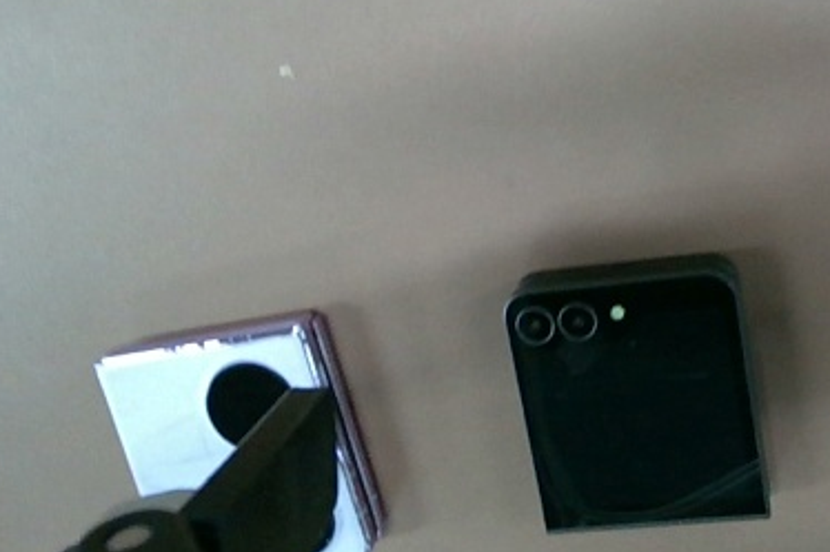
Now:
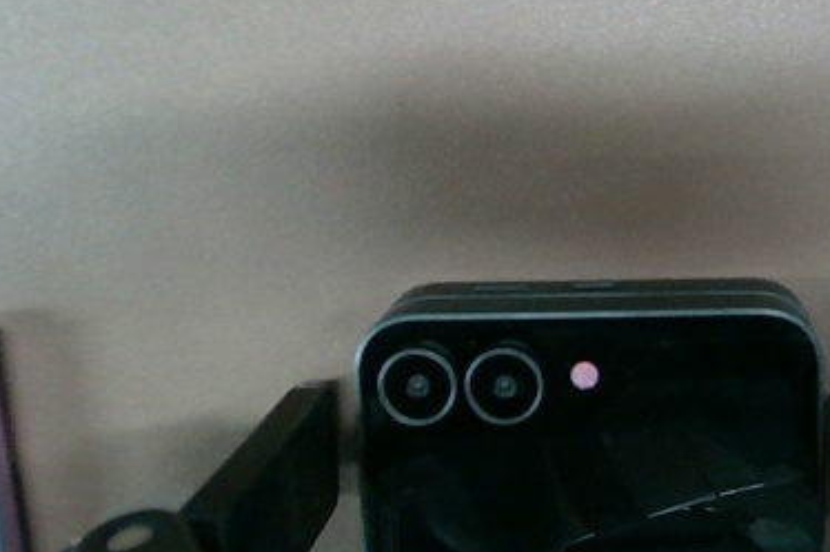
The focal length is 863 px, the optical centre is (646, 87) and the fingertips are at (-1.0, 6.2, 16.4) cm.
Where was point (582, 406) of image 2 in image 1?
[617, 329]
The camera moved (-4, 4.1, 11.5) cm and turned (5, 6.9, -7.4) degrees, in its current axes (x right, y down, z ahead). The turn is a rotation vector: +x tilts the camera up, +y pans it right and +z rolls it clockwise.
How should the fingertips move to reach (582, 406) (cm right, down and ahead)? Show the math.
Match in image 1: (617, 329)
Lens distortion: small
Without the rotation = (617, 329) rotated by (-5, -6.9, 7.4) degrees = (472, 403)
Shift in x = 472 − 582 = -110 px
Pixels from centre = 472 − 646 = -174 px
Depth = (focal length × move right − pixels from centre × move ahead) / shift = (863 × (-4) − (-174) × 11.5) / (-110) = (-3452 − (-2001)) / (-110) = -1451 / (-110) = 13.2 cm
Right of the camera = (x − centre x) × depth / focal length = (582 − 646) × 13.2 / 863 = -1.0 cm
Down from the camera = (y − centre y) × depth / focal length = (406 − 87) × 13.2 / 863 = 4.9 cm
Offset = (right, down, depth) − fingertips = (-1.0, 4.9, 13.2) − (-1.0, 6.2, 16.4) = (0.0, -1.3, -3.2) cm
Is that point where the fingertips would close? maybe
